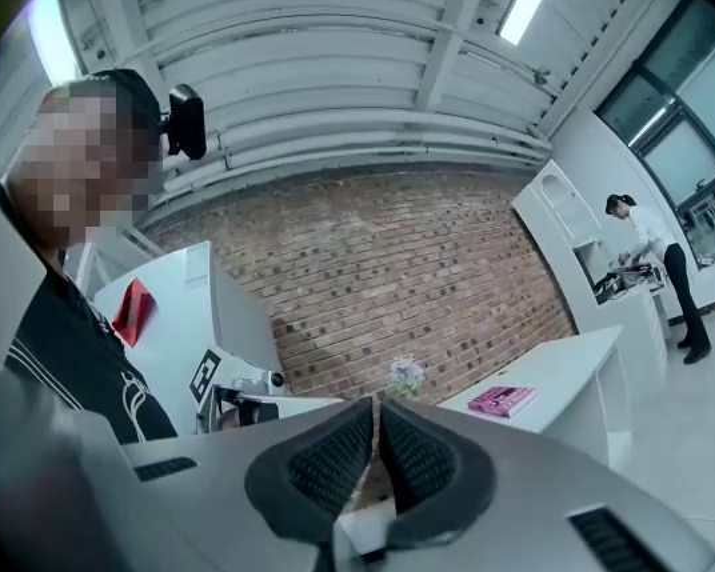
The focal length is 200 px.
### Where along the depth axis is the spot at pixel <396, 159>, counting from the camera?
1.71m.

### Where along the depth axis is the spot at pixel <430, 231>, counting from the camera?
1.40m.

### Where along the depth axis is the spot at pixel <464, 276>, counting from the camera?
1.29m.

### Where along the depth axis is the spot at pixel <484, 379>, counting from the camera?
1.01m.

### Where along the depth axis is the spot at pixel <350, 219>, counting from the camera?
1.39m.

